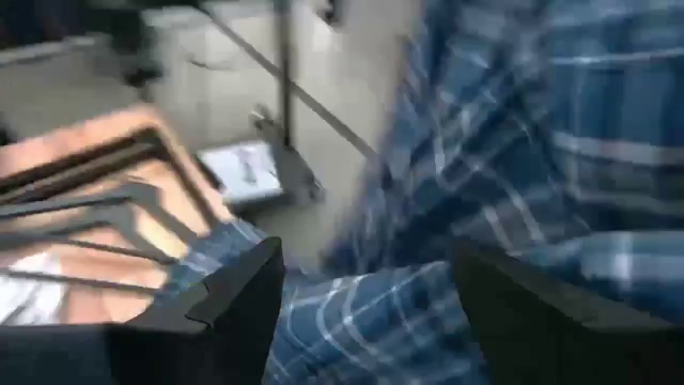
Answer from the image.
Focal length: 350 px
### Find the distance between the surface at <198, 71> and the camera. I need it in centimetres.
210.4 centimetres

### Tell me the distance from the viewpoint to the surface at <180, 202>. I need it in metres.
0.626 metres

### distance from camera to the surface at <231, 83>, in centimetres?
206.4 centimetres

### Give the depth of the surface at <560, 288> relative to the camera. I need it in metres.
0.070 metres

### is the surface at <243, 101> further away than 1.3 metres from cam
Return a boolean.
True

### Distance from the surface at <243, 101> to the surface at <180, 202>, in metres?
1.475 metres

